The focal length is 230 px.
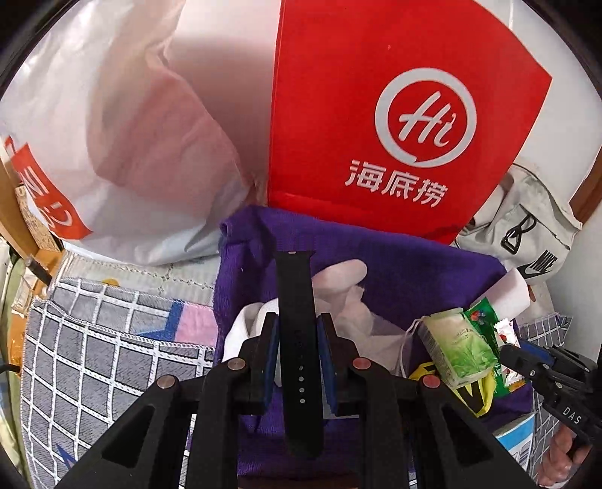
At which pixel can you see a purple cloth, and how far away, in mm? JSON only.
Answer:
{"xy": [414, 271], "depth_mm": 234}

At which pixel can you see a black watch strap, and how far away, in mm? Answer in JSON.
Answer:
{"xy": [297, 290], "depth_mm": 136}

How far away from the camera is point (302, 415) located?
100mm

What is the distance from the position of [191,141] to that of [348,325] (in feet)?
0.539

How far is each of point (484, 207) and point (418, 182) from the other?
137 millimetres

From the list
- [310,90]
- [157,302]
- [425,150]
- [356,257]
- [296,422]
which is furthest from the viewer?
[356,257]

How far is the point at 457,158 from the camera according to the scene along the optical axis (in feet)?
0.473

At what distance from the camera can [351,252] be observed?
22.4cm

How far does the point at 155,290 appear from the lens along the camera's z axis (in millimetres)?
185

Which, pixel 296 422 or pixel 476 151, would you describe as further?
pixel 476 151

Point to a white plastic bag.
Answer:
(113, 132)

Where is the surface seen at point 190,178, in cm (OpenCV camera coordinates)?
(-7.5, -5.8, 14.4)

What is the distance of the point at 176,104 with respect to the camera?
10.5cm

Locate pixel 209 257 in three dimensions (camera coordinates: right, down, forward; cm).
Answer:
(-8.6, -0.4, 21.5)

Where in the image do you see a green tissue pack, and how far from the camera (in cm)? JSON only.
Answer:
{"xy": [463, 346], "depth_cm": 15.1}

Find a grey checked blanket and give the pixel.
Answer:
(94,339)

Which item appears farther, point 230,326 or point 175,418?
point 230,326

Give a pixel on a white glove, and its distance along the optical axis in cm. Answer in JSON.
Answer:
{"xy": [342, 275], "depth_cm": 17.6}

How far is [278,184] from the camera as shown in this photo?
0.199 metres

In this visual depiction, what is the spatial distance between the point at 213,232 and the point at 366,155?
0.463 ft

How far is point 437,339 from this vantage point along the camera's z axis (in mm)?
163

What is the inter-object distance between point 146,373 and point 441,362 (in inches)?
9.53

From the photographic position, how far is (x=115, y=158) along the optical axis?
0.082 metres
